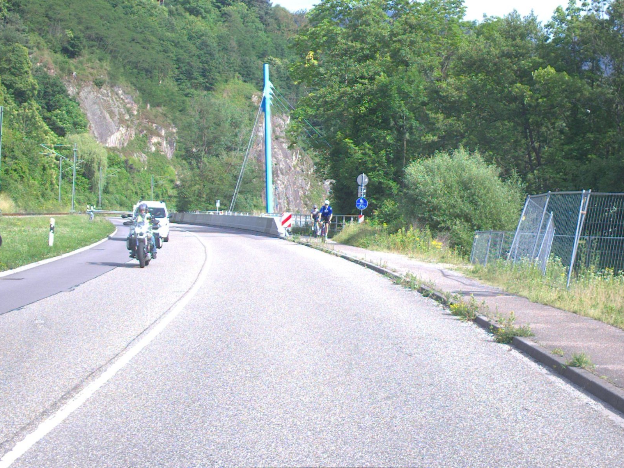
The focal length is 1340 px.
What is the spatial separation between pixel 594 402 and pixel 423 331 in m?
6.20

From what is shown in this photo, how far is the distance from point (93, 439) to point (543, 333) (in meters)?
7.82

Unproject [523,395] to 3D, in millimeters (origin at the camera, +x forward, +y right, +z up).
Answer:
(11019, 1750, -1327)

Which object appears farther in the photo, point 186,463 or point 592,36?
point 592,36

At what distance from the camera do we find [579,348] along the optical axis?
1400 cm

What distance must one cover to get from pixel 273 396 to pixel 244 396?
0.78ft

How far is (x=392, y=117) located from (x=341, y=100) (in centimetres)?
356

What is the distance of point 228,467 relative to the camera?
26.1 ft

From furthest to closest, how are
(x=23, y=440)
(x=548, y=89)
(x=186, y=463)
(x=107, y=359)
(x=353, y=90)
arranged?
(x=353, y=90) → (x=548, y=89) → (x=107, y=359) → (x=23, y=440) → (x=186, y=463)

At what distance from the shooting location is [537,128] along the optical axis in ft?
229

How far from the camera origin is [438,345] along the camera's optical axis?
15100mm

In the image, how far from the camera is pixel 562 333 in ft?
51.6

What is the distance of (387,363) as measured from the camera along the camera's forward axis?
13.4 metres

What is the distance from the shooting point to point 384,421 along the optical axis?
969cm

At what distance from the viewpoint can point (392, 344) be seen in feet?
49.5

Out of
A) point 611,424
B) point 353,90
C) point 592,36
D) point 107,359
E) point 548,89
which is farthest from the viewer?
point 353,90

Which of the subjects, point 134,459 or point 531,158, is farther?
point 531,158

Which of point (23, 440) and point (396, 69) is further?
point (396, 69)

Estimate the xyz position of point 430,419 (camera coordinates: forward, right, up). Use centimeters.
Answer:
(980, 87, -136)

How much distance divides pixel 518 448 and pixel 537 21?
61.8 metres

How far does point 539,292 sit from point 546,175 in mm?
40655

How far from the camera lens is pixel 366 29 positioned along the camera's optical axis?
250 feet

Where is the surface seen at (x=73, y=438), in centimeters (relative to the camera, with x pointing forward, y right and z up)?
(891, -159, -135)
